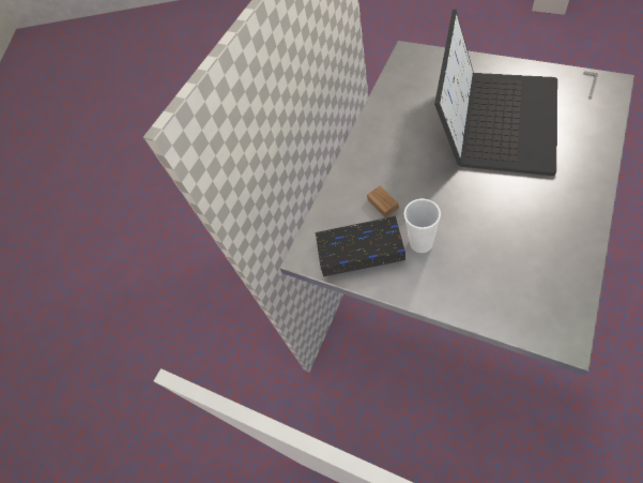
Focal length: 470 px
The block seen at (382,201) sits 1021 millimetres from the camera.
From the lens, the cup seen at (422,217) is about 942 millimetres away.
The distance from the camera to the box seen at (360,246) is 954 millimetres.
